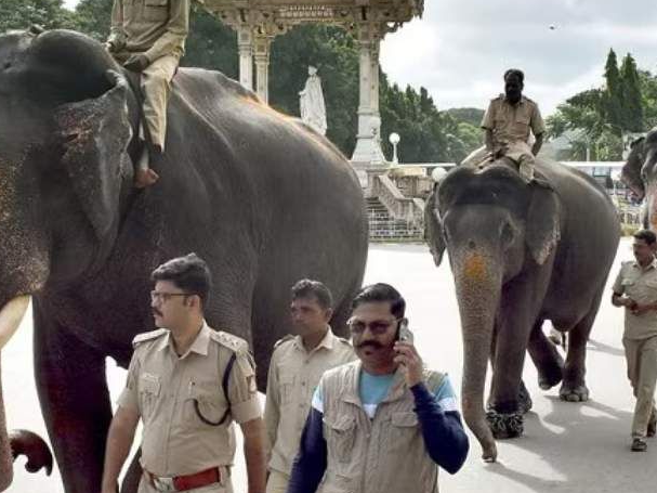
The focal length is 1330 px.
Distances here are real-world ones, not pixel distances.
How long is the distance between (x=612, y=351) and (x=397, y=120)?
58.2 metres

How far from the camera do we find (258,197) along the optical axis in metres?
6.03

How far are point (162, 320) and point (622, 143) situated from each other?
72.9 metres

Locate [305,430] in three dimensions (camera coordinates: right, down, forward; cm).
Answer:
(-6, 54, 394)

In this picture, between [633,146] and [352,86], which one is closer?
[633,146]

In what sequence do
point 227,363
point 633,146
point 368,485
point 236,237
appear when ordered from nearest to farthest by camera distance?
point 368,485, point 227,363, point 236,237, point 633,146

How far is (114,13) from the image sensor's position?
19.4 ft

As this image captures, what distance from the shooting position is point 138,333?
5288 mm

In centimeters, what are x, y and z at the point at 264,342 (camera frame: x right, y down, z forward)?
(-30, 45, 637)

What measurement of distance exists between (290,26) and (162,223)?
3681 centimetres

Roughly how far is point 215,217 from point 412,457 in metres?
2.04

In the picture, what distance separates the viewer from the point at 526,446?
8.35 m

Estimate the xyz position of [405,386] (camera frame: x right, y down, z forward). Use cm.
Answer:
(21, 39, 372)

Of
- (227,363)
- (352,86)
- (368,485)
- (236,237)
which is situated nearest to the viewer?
(368,485)

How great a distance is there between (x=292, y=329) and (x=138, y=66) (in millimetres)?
1577

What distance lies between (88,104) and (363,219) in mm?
2937

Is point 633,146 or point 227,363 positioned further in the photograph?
point 633,146

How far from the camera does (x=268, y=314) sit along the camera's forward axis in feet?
20.6

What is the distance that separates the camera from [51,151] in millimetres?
4736

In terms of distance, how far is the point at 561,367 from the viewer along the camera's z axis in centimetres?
1045

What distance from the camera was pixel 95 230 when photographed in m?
4.80

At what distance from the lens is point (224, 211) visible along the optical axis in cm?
557

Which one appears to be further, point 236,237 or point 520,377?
point 520,377
